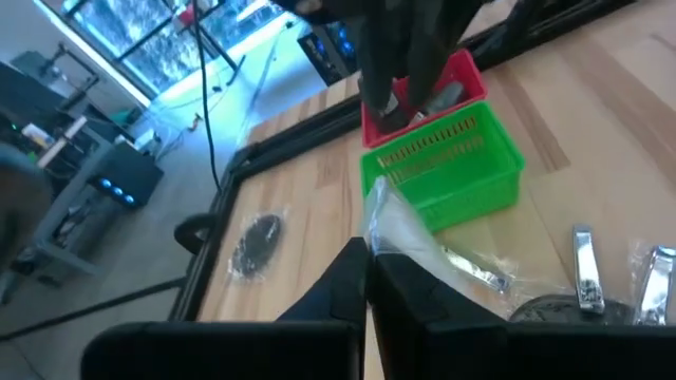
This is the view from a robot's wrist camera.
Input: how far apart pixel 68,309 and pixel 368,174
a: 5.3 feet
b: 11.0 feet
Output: b: 11.0 feet
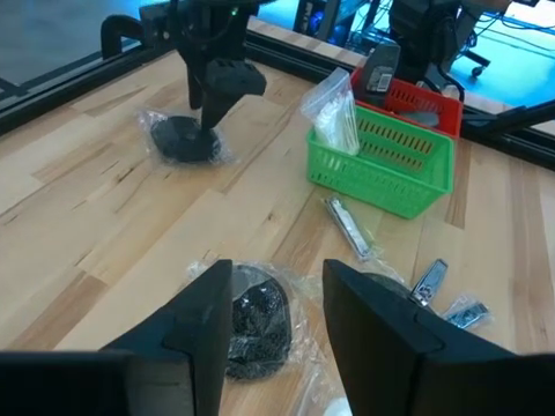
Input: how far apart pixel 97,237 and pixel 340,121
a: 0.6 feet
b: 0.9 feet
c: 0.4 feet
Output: b: 0.9 feet
